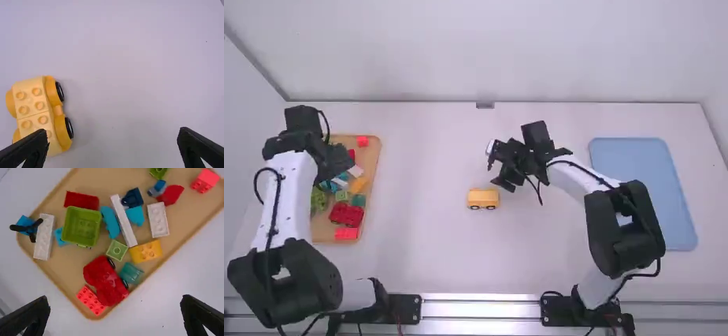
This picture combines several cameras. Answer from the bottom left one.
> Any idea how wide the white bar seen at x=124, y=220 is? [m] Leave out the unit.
0.017
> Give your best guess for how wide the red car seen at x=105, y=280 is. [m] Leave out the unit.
0.051
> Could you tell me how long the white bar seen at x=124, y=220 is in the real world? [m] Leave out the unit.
0.096
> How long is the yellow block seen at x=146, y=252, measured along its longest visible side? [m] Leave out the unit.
0.060
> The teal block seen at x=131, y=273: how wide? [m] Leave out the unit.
0.041
